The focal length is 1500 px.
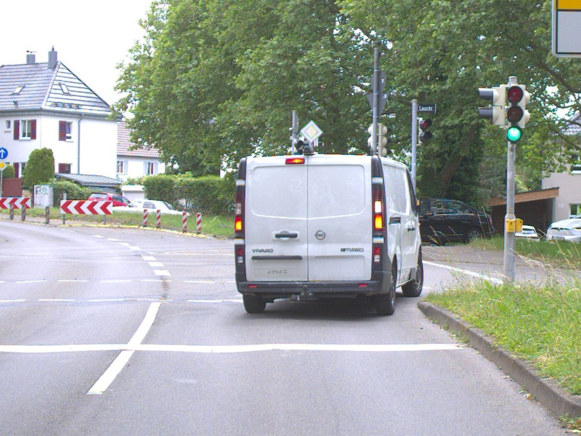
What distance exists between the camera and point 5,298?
21.4 metres

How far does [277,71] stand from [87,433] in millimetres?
41092

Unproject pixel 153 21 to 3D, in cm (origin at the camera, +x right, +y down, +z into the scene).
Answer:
(-647, -924, 7090)

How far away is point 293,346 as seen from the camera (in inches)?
587

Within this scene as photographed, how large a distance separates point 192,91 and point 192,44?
471 centimetres

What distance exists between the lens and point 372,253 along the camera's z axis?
677 inches

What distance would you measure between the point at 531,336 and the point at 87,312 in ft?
24.4

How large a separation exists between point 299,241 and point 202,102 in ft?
138

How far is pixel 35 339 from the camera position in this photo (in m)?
15.7

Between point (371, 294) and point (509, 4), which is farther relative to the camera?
point (509, 4)

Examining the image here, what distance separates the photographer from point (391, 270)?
56.2 feet

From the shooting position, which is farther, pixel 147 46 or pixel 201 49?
pixel 147 46

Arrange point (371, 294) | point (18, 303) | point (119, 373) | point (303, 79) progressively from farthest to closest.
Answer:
1. point (303, 79)
2. point (18, 303)
3. point (371, 294)
4. point (119, 373)

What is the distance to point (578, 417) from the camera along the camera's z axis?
9.78m

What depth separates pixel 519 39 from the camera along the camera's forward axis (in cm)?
3859

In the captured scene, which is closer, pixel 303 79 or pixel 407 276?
pixel 407 276

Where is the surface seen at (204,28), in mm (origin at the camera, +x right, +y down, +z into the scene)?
(-3914, -8588, 68380)

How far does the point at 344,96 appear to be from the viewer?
56378 mm

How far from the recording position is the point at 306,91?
5363cm

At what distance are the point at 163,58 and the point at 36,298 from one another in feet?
154

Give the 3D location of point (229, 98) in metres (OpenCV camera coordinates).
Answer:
(-2.36, -4.58, 58.01)

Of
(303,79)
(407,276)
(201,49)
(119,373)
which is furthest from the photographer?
(201,49)

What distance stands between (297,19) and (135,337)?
117ft
